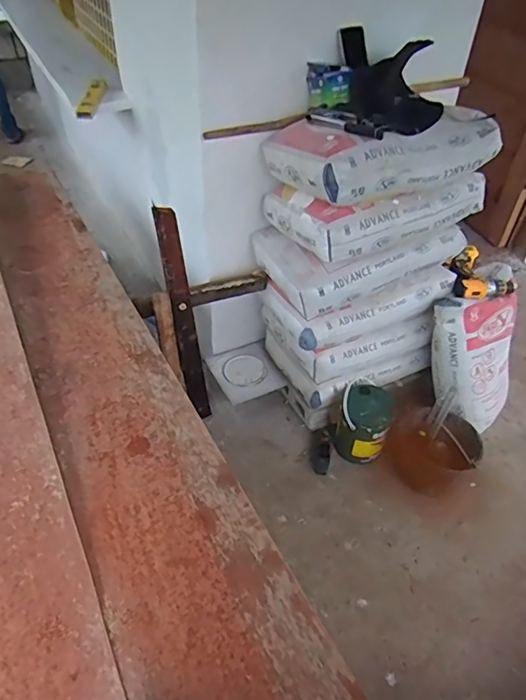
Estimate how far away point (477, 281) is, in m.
1.60
